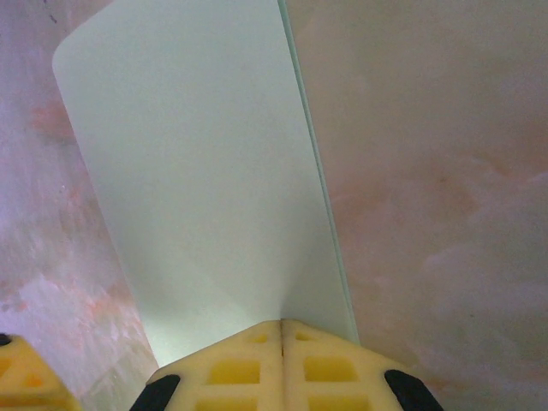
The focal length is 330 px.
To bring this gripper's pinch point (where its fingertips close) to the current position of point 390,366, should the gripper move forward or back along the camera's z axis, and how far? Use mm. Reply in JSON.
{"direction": "back", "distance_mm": 28}

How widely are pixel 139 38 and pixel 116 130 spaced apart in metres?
0.036

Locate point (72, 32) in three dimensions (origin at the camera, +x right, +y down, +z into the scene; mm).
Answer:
(-77, -66, 125)

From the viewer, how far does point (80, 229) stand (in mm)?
171

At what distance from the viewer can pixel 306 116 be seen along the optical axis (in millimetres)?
73

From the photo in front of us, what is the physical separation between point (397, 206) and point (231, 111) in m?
0.048

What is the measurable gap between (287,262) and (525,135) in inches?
2.26

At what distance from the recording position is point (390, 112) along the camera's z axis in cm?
6.2

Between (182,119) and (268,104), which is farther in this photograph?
(182,119)

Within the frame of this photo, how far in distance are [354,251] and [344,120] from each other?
0.094ft

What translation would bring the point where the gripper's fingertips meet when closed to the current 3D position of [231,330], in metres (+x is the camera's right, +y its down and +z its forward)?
(-0.017, 0.005, 0.018)

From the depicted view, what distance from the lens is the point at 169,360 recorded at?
145 millimetres

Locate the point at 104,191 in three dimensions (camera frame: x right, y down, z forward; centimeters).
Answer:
(-7.3, -0.6, 14.2)

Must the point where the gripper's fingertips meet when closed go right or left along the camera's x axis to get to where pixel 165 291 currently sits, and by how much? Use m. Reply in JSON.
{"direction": "left", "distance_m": 0.046}

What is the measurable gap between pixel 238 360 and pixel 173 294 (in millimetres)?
66

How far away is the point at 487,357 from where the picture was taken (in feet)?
0.204

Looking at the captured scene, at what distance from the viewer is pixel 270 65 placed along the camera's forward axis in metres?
0.075

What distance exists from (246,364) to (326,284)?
26mm

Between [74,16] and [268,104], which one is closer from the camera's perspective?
[268,104]

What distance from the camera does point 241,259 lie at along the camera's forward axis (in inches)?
3.87

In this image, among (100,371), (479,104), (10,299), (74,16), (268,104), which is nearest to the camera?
(479,104)

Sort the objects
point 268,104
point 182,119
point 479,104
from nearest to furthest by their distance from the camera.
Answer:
point 479,104 → point 268,104 → point 182,119

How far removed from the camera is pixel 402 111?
6.0 centimetres

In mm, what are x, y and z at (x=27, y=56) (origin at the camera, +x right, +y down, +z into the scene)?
(-117, -70, 155)

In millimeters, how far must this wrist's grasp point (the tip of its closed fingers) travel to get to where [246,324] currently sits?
17

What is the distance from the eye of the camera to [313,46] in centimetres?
6.8

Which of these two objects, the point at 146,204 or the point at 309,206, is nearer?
the point at 309,206
